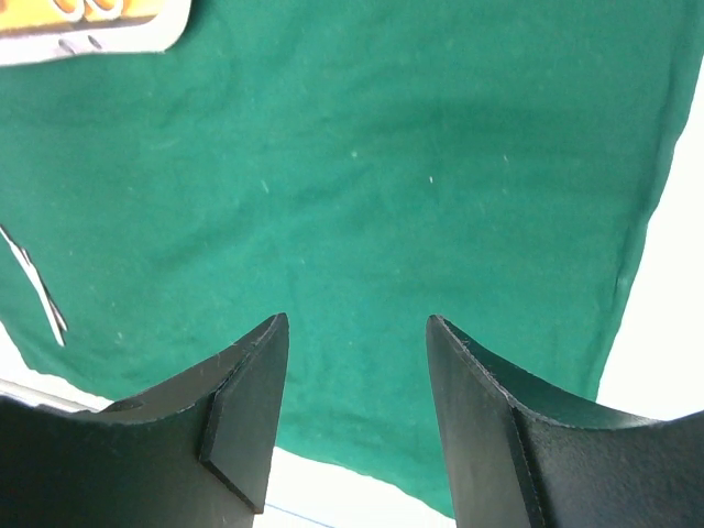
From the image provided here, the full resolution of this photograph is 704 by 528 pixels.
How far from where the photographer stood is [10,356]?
0.558 m

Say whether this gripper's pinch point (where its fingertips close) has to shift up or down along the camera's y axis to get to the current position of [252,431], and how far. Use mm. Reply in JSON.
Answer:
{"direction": "down", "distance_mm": 19}

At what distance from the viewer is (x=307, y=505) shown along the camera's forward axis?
46.2 cm

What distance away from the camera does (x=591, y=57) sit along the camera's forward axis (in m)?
0.153

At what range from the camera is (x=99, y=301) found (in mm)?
377

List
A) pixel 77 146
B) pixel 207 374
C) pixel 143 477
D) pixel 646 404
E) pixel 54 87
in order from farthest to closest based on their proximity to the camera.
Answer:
pixel 77 146
pixel 54 87
pixel 646 404
pixel 207 374
pixel 143 477

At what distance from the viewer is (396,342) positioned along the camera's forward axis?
26.8cm

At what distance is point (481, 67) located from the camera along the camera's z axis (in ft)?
0.552

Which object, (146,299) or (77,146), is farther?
(146,299)

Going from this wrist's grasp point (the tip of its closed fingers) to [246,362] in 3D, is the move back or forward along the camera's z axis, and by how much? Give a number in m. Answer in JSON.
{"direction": "back", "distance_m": 0.052}

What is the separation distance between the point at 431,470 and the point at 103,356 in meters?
0.335

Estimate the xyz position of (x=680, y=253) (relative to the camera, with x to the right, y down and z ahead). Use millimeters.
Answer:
(136, -7, 182)

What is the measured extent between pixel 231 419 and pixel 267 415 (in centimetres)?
3.3

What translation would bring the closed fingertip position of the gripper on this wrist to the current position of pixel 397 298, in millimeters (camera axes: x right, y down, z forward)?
(23, -2, 100)

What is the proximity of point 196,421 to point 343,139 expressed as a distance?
167mm

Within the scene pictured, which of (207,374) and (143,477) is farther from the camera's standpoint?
(207,374)

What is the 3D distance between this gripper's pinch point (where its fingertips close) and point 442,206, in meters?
0.086

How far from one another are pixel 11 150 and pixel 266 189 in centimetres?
21.4

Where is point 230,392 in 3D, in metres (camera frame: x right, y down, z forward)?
(-0.025, 0.023, 0.082)

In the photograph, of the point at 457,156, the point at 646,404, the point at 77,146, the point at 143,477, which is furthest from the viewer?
the point at 77,146

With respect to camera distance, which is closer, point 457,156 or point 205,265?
point 457,156

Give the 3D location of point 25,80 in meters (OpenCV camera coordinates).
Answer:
(-0.207, -0.117, 0.264)

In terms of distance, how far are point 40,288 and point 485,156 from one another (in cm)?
42.4

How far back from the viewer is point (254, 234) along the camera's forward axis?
263 mm

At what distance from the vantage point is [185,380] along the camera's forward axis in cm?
8.7

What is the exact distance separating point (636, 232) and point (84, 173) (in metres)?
0.327

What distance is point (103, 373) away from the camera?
452 millimetres
